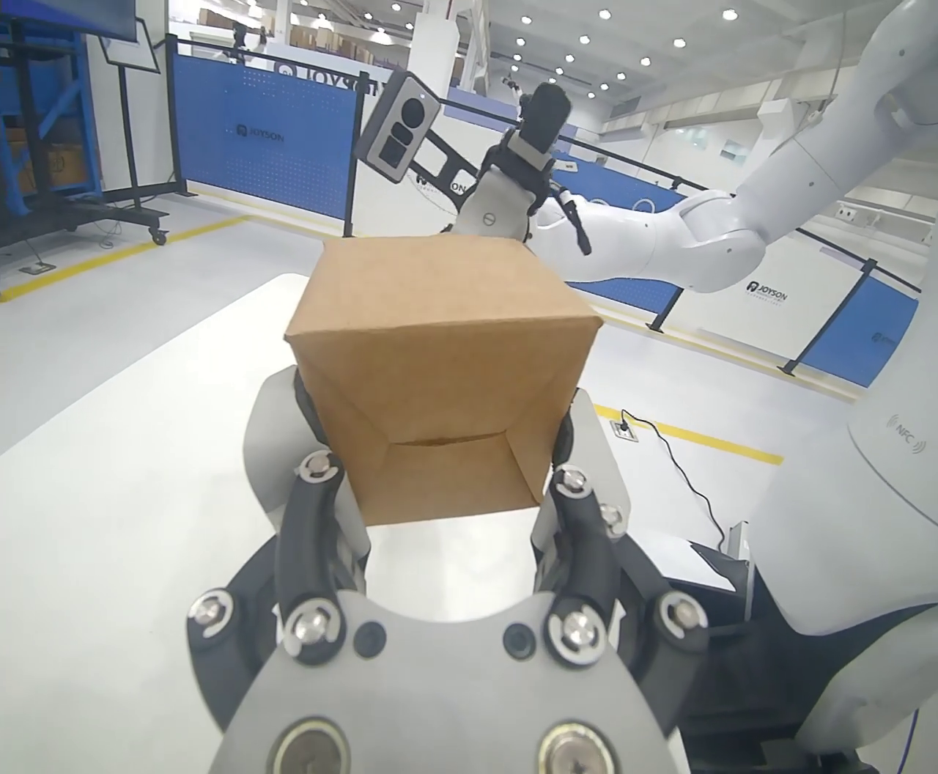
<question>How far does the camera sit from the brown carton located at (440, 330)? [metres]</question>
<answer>Somewhere near 0.088 metres.</answer>
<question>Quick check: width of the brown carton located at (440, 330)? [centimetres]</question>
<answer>Probably around 7.7 centimetres.</answer>
